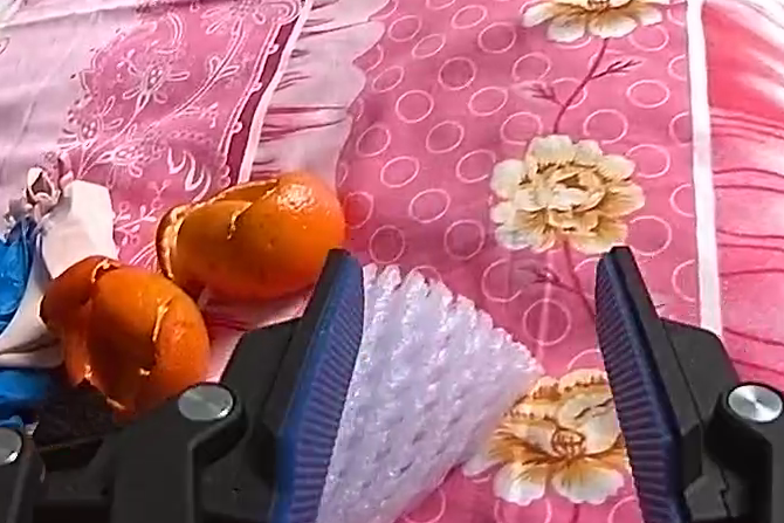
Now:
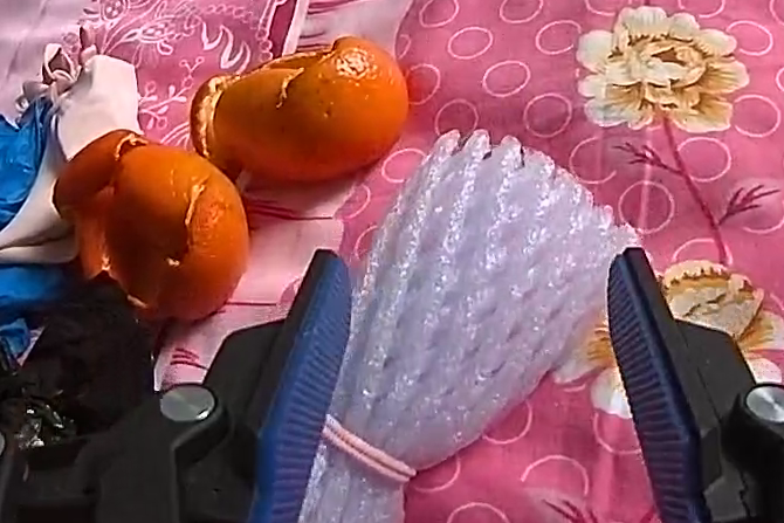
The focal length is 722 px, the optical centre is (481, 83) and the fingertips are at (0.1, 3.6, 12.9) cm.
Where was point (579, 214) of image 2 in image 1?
[475, 336]
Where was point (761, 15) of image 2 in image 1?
[660, 138]
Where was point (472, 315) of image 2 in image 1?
[381, 423]
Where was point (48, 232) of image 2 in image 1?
[37, 340]
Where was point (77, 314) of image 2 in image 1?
[64, 414]
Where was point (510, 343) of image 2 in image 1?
[417, 445]
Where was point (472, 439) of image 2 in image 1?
[390, 522]
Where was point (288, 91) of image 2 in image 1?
[237, 225]
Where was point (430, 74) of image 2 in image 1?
[364, 201]
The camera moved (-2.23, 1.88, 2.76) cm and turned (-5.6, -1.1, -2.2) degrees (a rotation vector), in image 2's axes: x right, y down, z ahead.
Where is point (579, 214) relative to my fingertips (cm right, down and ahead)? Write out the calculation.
Same point in image 1: (475, 336)
Lens distortion: small
Without the rotation = (475, 336) rotated by (5.6, 1.1, 2.2) degrees = (481, 259)
Disparity in x = 481 − 579 = -98 px
Pixels from centre = 481 − 481 = 0 px
Depth = (focal length × move right − pixels from centre × move ahead) ÷ disparity = (722 × (-2.23) − 0 × 2.76) ÷ (-98) = (-1610.06 − 0) ÷ (-98) = -1610.06 ÷ (-98) = 16.4 cm
Right of the camera = (x − centre x) × depth ÷ focal length = (579 − 481) × 16.4 ÷ 722 = 2.2 cm
Down from the camera = (y − centre y) × depth ÷ focal length = (214 − 83) × 16.4 ÷ 722 = 3.0 cm
From the fingertips = (right, down, depth) − fingertips = (2.2, 3.0, 16.4) − (0.1, 3.6, 12.9) = (2.1, -0.6, 3.5) cm
Between the fingers? no
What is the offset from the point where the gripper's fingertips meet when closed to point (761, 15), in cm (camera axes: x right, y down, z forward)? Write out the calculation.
Same point in image 1: (660, 138)
Lens distortion: too large to triangulate
Depth ≈ 21.5 cm
Right of the camera ≈ 8.8 cm
Down from the camera ≈ -2.1 cm
From the fingertips = (right, down, depth) − fingertips = (8.8, -2.1, 21.5) − (0.1, 3.6, 12.9) = (8.7, -5.7, 8.6) cm
Between the fingers? no
